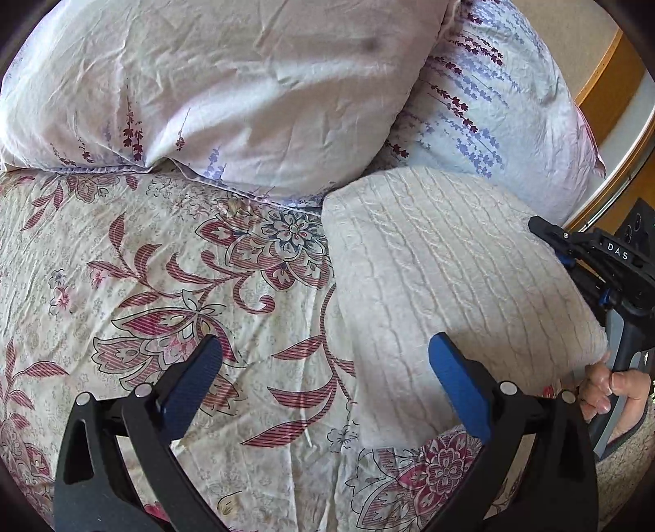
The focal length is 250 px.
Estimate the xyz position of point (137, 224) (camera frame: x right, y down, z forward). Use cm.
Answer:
(-16.0, -3.6, 16.7)

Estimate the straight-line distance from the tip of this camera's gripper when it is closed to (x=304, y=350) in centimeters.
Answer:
5.8

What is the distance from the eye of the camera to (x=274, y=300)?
7.54 inches

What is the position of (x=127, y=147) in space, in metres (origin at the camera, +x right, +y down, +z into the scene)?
(-0.173, -0.104, 0.149)

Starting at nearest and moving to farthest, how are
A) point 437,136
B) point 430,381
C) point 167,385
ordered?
point 167,385, point 430,381, point 437,136

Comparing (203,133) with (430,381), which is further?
(203,133)

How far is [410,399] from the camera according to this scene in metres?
0.107

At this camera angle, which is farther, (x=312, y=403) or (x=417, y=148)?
(x=417, y=148)

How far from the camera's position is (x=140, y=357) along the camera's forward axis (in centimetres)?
12.0

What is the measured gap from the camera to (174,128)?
148 millimetres

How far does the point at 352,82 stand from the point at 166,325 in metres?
0.219

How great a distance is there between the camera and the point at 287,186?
21.5 centimetres

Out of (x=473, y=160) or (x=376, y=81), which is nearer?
(x=376, y=81)

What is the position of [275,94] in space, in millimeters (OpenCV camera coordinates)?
(-35, -120, 142)

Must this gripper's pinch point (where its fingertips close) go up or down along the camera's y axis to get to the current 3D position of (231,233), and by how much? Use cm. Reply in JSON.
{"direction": "up", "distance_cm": 6.4}

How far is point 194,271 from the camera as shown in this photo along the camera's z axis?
0.570ft

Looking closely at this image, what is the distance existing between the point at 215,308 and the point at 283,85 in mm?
165

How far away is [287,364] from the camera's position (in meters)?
0.168

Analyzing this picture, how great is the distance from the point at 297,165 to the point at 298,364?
15.7 centimetres

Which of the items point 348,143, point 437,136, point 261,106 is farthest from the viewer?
point 437,136

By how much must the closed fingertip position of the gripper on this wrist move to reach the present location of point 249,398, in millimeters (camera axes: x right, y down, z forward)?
(-49, 49, 10)

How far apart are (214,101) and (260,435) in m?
0.227

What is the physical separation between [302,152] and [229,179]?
70mm

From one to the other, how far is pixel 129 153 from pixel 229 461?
0.250m

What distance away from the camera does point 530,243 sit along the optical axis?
0.142 m

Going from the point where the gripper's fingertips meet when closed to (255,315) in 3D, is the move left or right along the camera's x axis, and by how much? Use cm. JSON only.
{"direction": "left", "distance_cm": 5.2}

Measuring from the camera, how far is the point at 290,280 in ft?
0.692
